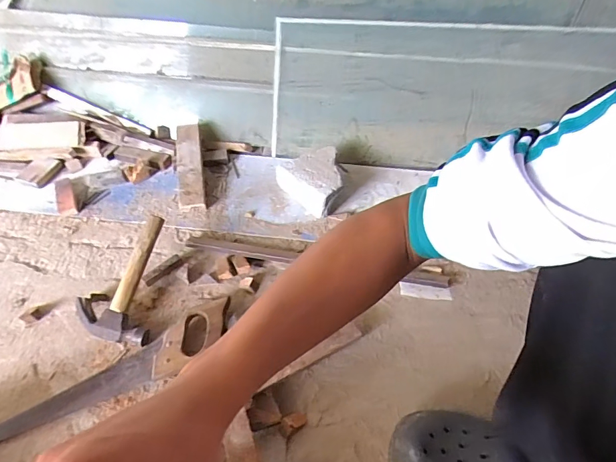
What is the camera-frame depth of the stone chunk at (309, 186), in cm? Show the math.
Opposite edges: (318, 149), (317, 218)
Physical span across the view: about 14.5 cm
Span in the image = sqrt((318 - 317)^2 + (218 - 149)^2) = 69 px
Focal length: about 400 px
Depth = focal length * physical span / span in the image = 400 * 14.5 / 69 = 84.1 cm
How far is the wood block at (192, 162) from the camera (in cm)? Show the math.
Opposite edges: (185, 124), (191, 208)
Physical span across the view: about 18.0 cm
Span in the image = sqrt((191 - 185)^2 + (208 - 124)^2) = 84 px
Depth = focal length * physical span / span in the image = 400 * 18.0 / 84 = 85.7 cm
